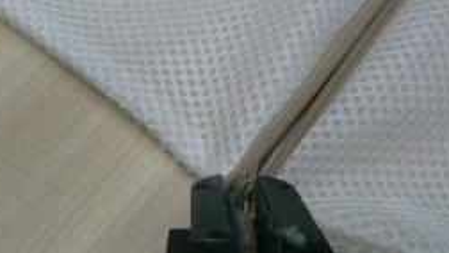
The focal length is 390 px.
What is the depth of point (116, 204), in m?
0.132
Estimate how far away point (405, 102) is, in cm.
13.0
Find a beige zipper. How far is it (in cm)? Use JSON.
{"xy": [287, 125], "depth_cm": 12.2}
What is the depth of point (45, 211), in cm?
12.8
